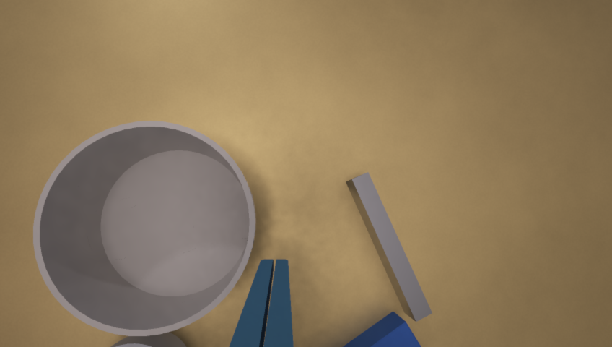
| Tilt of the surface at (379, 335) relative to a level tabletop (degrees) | 90 |
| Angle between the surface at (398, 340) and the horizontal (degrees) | 0 |
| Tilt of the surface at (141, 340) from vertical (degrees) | 1 |
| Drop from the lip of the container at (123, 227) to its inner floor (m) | 0.035 |
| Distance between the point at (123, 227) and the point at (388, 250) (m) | 0.117 |
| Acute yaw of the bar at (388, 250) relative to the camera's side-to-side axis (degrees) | 66 |
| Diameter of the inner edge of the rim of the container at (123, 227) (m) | 0.068 |
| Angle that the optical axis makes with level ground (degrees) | 81 |
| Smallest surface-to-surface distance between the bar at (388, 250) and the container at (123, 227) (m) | 0.045 |
